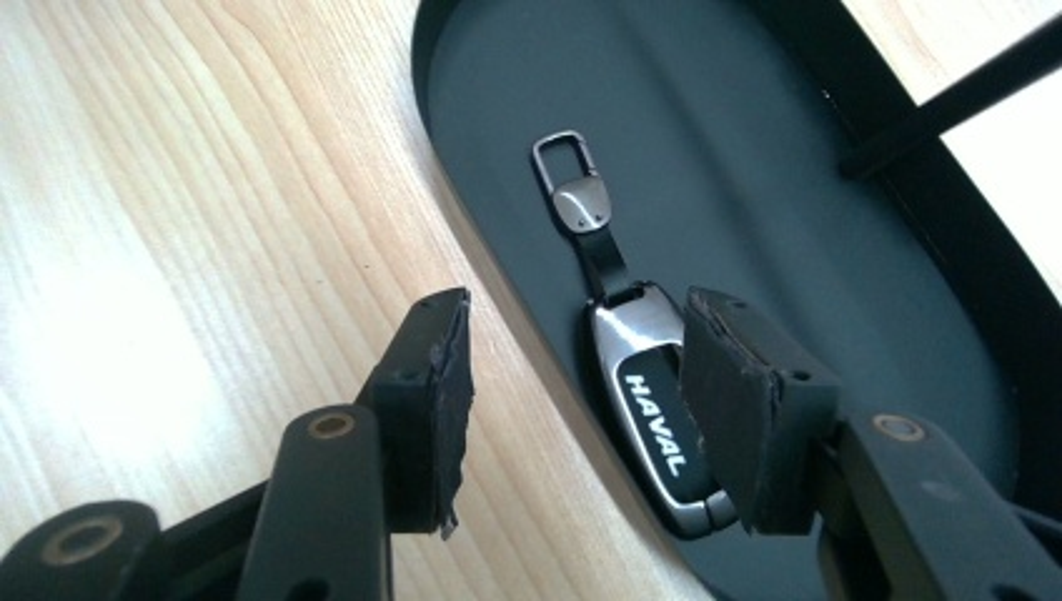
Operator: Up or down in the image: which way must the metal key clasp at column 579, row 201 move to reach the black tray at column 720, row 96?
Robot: Up
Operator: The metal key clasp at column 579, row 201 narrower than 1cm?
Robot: No
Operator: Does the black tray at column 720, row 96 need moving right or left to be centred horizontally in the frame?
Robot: Left
